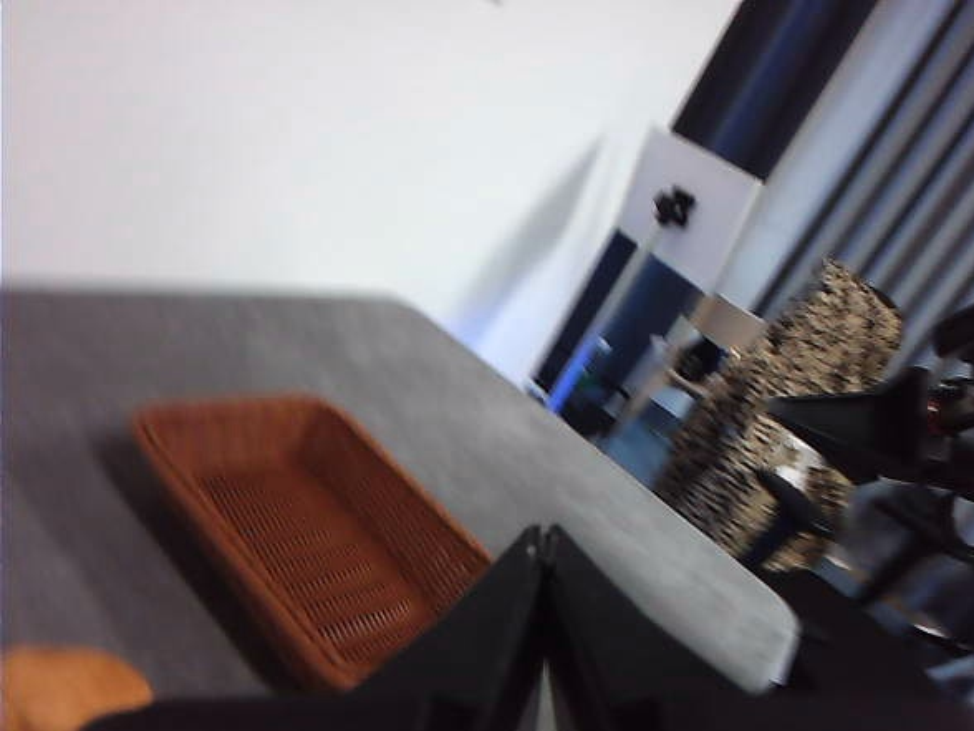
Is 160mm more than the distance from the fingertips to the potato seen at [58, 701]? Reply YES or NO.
NO
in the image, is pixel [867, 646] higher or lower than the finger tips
lower
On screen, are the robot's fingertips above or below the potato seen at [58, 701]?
above
